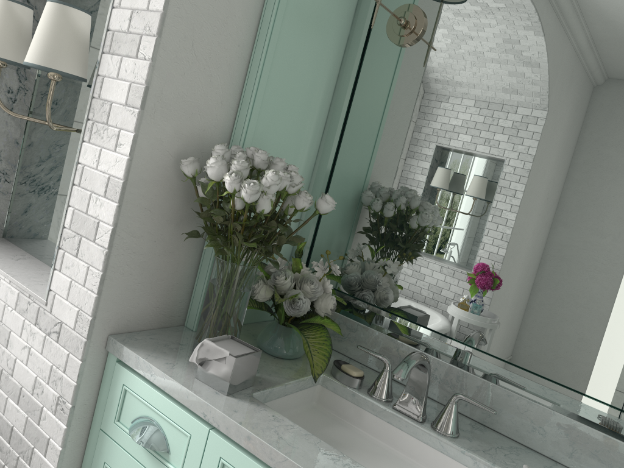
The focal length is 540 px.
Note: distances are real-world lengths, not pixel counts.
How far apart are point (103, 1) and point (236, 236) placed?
1.06 metres

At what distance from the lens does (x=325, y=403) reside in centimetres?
172

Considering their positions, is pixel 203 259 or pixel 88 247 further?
pixel 203 259

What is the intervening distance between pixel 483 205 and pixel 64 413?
4.62 ft

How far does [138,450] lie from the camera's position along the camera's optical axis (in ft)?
4.88

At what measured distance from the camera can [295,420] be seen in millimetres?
1609

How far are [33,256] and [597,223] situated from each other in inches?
76.8

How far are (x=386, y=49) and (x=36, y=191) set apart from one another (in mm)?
1435

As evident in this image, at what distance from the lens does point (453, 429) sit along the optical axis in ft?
4.99

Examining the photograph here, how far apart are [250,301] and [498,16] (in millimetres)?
1238

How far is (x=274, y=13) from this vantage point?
1.70 m

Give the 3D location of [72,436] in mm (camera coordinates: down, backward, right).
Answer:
(659, -1584, -703)

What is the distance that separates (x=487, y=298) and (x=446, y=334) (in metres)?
0.18

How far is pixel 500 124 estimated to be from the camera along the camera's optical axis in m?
1.71

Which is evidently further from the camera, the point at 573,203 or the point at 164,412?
the point at 573,203

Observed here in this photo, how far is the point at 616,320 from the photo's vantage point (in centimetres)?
149

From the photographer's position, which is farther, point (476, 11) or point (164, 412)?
point (476, 11)

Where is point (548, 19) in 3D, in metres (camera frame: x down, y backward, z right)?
(-0.58, -1.65, 0.72)

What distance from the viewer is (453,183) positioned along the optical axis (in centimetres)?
178

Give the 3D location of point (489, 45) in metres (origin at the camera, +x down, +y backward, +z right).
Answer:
(-0.54, -1.75, 0.57)

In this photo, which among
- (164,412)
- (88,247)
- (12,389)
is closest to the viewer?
(164,412)

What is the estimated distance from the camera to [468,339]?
5.62 feet

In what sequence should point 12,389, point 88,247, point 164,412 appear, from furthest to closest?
point 12,389, point 88,247, point 164,412
